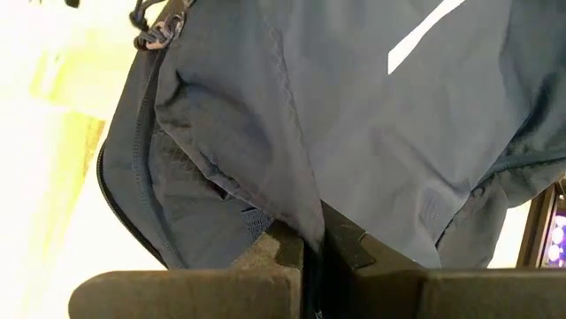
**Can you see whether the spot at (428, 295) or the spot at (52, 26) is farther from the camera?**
The spot at (52, 26)

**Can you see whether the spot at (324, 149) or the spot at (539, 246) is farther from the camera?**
The spot at (539, 246)

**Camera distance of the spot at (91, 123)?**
17.8 cm

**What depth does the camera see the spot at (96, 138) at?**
18.0 cm

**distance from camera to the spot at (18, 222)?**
16.5 cm

